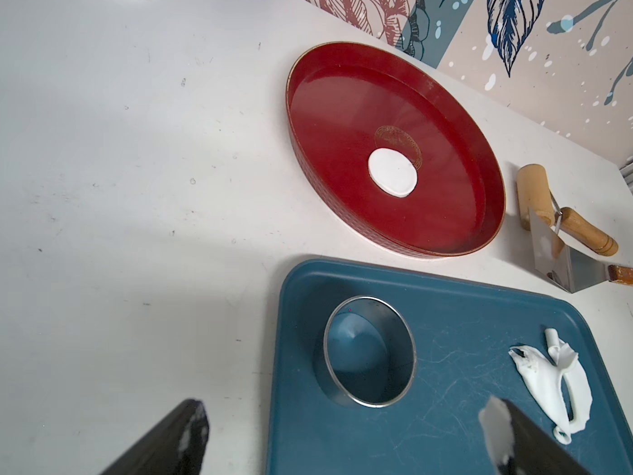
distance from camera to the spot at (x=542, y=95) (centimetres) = 56
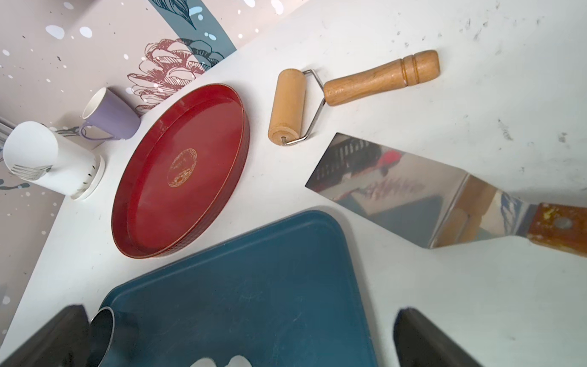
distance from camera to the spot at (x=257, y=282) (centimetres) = 30
